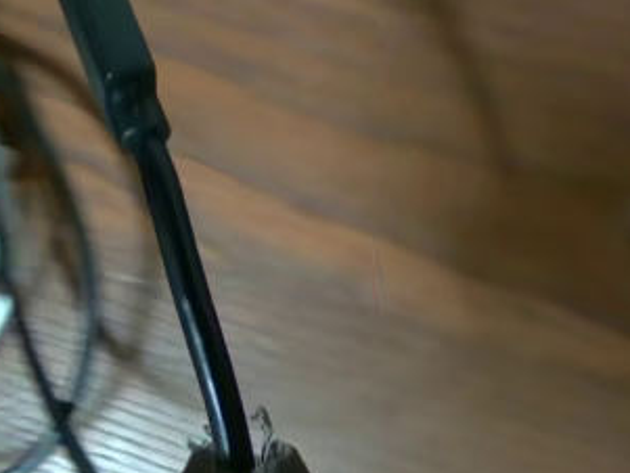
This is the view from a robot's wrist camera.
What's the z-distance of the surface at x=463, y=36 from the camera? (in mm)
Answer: 190 millimetres
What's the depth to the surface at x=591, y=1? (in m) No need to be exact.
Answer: 0.19 metres
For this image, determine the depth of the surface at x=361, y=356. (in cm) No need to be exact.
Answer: 19 centimetres
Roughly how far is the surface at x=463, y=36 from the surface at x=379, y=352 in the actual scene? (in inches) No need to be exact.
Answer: 3 inches
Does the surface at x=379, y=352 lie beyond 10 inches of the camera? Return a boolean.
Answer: false
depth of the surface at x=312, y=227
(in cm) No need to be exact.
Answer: 19 centimetres
